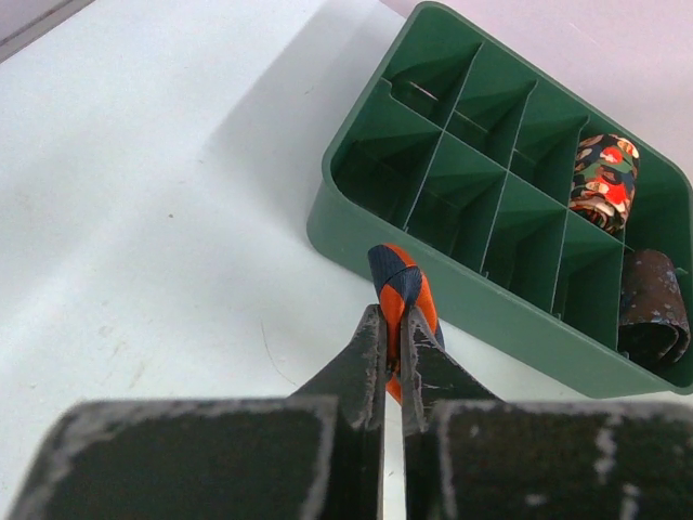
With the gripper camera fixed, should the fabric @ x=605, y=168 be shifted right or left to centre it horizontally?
left

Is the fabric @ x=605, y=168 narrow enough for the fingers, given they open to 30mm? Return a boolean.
False

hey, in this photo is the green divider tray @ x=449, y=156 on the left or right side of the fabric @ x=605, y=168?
left

